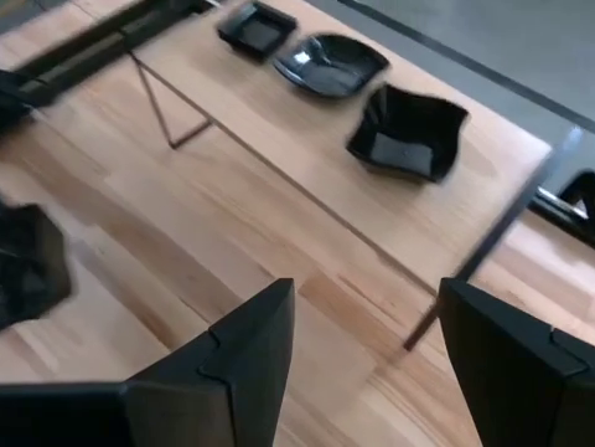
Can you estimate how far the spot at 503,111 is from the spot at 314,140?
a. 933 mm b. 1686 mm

b.

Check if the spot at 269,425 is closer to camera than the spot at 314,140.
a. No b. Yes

b.

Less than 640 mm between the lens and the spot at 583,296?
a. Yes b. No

a.

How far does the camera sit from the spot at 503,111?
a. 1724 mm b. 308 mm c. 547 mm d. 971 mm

a.

